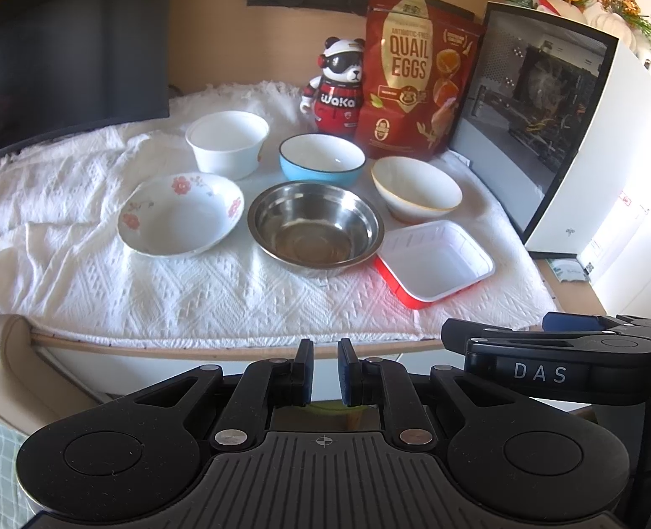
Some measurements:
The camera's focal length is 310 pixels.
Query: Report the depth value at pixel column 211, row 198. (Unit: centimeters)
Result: 45.6
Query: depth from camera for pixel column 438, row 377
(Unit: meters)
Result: 0.086
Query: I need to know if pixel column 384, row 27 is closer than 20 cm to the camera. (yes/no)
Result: no
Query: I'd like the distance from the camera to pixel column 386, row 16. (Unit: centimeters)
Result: 42.0
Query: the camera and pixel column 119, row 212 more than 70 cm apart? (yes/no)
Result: no
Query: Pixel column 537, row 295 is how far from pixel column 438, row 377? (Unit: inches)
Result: 17.4
